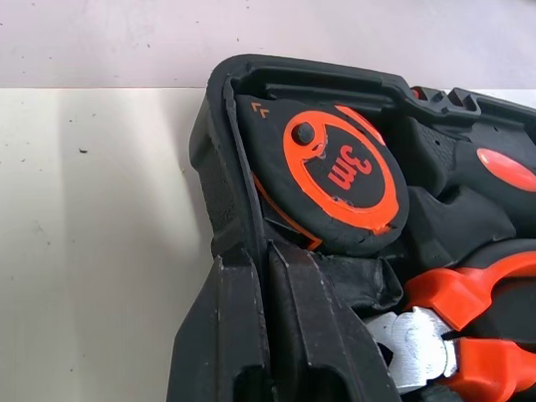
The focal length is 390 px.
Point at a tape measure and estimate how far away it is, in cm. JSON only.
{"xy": [327, 174], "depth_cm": 11.1}
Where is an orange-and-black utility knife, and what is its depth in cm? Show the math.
Pixel: (486, 369)
Edges: (450, 269), (505, 401)
Apparent size = √((505 − 450)² + (401 − 269)²) = 143 px
True size ≈ 3.7 cm
Distance from the camera = focal length × true size / apparent size = 390 × 3.7 / 143 = 10.1 cm
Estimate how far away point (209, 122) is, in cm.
10.6
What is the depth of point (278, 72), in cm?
12.5
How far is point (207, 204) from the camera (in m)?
0.112
